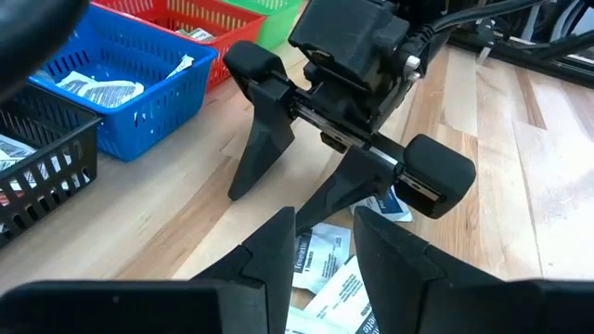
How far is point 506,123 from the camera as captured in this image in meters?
0.367

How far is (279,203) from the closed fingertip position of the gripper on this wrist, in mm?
115

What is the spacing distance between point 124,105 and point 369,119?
150 mm

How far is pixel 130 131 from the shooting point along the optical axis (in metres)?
0.202

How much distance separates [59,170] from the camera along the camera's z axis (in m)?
0.170

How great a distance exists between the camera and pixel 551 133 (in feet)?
1.208

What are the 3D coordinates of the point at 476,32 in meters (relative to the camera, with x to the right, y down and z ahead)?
(0.312, -0.241, 0.522)

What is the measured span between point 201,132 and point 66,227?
12.1 centimetres

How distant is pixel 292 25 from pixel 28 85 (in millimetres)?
356

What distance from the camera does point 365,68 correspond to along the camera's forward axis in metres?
0.143

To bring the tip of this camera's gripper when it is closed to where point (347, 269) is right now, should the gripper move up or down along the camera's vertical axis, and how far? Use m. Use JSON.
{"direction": "down", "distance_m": 0.044}

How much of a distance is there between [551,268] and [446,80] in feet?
0.957

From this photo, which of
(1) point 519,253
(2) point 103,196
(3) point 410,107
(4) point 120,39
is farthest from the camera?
(3) point 410,107

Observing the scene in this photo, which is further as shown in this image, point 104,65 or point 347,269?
point 104,65

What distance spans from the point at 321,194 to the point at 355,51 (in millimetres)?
90

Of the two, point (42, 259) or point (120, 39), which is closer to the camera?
point (42, 259)

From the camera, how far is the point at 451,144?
31.4 centimetres

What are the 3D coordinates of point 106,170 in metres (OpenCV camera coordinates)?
(-0.140, 0.000, 0.217)

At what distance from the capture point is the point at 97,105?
0.581 feet

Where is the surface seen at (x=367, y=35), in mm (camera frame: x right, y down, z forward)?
(32, -62, 138)

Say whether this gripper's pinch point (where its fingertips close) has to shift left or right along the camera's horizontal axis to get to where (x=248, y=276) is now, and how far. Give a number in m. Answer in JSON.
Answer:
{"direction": "left", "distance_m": 0.020}

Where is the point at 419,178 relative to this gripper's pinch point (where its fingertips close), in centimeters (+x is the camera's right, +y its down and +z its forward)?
(5.6, -1.4, 5.3)

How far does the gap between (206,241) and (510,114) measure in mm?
403

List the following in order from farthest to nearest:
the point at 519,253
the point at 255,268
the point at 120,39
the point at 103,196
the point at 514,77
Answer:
the point at 514,77 → the point at 120,39 → the point at 519,253 → the point at 103,196 → the point at 255,268

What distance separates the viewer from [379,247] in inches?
3.20

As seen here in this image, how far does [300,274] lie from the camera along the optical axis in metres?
0.184

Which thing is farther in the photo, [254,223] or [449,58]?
[449,58]
